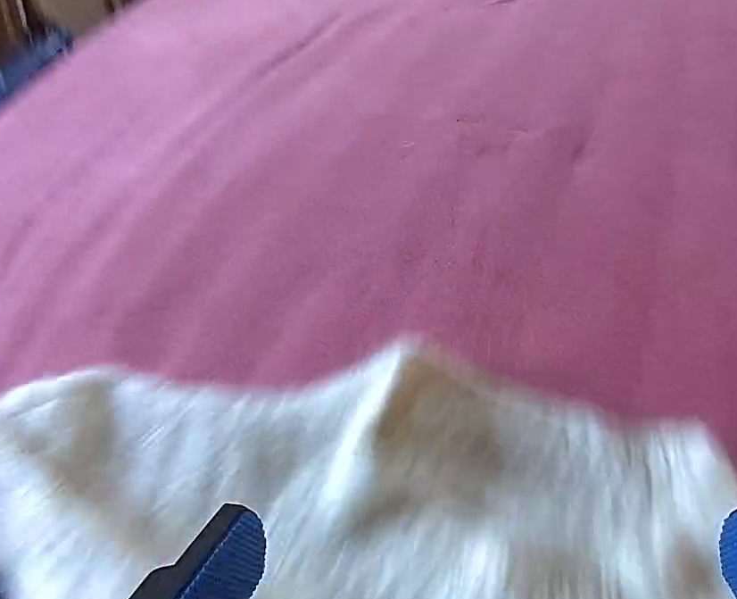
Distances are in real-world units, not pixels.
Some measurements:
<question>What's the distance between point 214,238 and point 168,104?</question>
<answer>20.0 cm.</answer>
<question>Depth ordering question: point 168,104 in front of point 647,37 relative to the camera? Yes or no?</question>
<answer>No.</answer>
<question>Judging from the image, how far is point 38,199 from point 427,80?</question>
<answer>31.6 cm.</answer>
